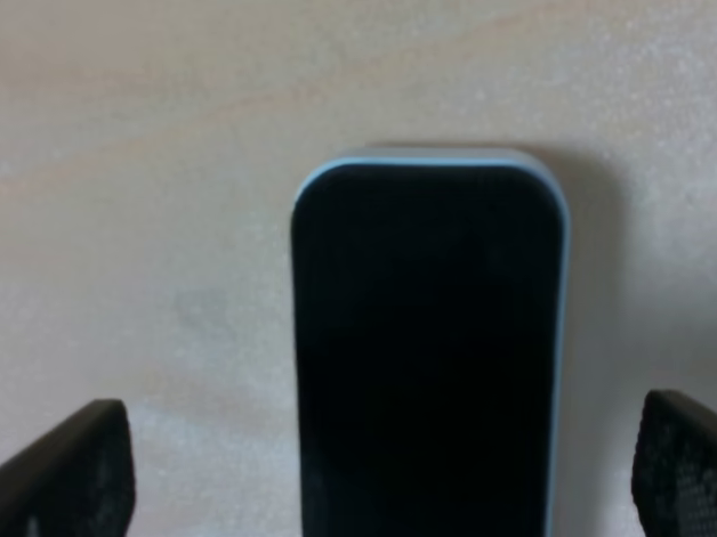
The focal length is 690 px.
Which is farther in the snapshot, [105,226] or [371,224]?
[105,226]

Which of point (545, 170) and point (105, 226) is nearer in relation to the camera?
point (545, 170)

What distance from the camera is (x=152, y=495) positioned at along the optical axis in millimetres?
197

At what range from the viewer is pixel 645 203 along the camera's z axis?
0.16 metres

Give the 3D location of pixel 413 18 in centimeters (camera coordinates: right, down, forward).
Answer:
(1.2, -5.6, 15.6)

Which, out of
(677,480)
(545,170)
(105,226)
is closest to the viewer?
(677,480)

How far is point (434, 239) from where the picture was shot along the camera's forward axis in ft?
0.49

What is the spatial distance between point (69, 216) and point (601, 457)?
0.494 feet

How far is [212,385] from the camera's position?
0.19 m

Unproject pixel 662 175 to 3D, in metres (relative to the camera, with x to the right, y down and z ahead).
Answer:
(0.069, -0.021, 0.160)

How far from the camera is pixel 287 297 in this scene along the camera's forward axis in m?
0.18

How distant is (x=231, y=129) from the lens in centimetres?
17.0

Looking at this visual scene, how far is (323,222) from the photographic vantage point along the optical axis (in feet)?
0.50

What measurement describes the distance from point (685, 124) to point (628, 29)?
0.03 m

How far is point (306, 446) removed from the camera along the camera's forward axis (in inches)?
6.57

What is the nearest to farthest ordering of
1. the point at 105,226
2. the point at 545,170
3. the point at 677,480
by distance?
the point at 677,480 → the point at 545,170 → the point at 105,226

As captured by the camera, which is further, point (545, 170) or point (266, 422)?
point (266, 422)

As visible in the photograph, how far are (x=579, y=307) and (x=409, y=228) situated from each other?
0.05 metres

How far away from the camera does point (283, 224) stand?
0.17 metres

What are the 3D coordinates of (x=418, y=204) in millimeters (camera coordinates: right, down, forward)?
(13, -14, 148)

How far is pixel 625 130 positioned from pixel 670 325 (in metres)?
0.05

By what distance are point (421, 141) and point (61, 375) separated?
11.7 cm

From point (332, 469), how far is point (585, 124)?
0.326ft
